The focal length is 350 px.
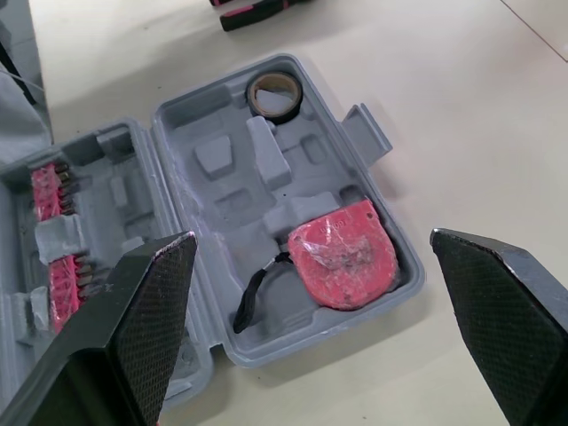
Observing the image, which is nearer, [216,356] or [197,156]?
[216,356]

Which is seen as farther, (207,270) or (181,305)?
(207,270)

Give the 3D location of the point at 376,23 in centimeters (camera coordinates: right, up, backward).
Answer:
(7.8, 16.0, -28.8)

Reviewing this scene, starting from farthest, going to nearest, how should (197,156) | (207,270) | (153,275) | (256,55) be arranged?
(256,55) > (197,156) > (207,270) > (153,275)

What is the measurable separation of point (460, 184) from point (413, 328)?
10.0 centimetres

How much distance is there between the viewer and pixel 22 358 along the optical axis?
0.208 metres

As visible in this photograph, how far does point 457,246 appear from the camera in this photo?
0.287 ft

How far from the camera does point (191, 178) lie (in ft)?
0.809

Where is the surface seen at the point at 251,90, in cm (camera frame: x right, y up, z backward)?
(-2.5, 9.2, -25.8)

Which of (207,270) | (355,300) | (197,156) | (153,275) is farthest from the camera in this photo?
(197,156)

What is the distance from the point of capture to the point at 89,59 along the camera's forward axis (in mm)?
314

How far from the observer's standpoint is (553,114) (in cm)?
23.9

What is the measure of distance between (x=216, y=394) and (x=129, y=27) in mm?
327

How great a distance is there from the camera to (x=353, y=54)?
0.278 metres

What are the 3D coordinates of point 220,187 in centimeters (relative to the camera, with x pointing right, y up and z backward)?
(-4.5, 1.8, -24.2)

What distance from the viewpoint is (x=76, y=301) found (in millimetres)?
213

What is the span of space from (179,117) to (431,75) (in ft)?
0.643

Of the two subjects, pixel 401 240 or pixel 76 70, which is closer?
pixel 401 240

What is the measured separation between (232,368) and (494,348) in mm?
159

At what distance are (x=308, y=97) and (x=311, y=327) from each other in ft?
0.524

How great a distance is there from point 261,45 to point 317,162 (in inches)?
5.09

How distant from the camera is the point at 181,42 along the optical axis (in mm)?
307

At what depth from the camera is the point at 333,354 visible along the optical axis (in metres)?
0.195
